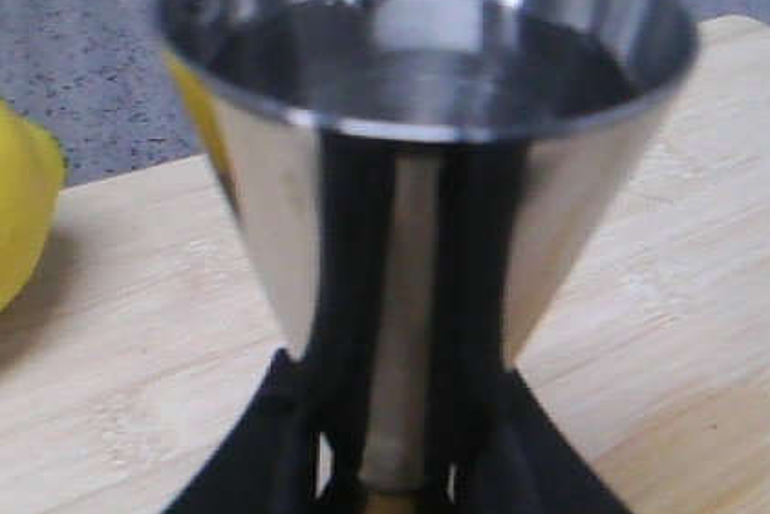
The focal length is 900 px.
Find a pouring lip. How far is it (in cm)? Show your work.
Pixel: (172, 22)
Edge pixels: (160, 26), (695, 26)
Size in pixels = 695 - 160 = 535 px
Actual size: about 4.7 cm
Distance = focal length * actual size / size in pixels = 900 * 4.7 / 535 = 7.9 cm
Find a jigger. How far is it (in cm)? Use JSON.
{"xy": [425, 96], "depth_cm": 9.6}
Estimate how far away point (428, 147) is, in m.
0.061
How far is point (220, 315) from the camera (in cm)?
20.9
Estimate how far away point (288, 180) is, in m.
0.067
